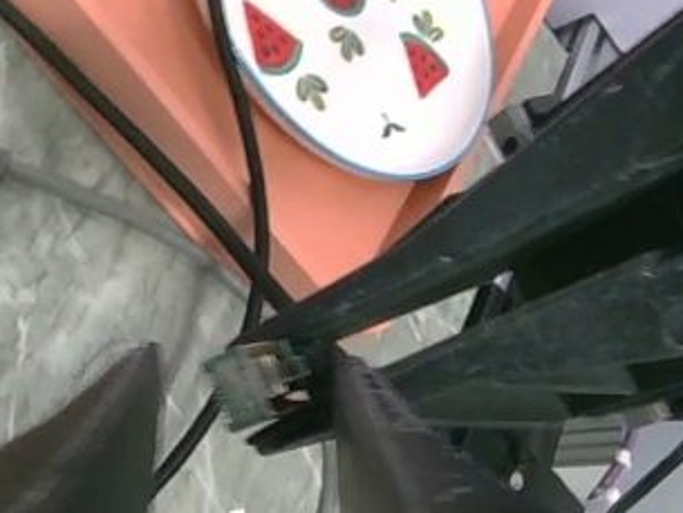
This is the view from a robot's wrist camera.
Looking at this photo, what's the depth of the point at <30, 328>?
310 mm
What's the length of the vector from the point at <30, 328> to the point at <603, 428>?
376 mm
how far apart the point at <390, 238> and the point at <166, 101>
144 mm
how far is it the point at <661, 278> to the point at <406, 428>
61 mm
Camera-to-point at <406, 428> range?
107 mm
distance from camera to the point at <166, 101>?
328 mm
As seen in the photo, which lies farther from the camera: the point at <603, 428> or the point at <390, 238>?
The point at <603, 428>
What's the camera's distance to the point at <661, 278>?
146 mm
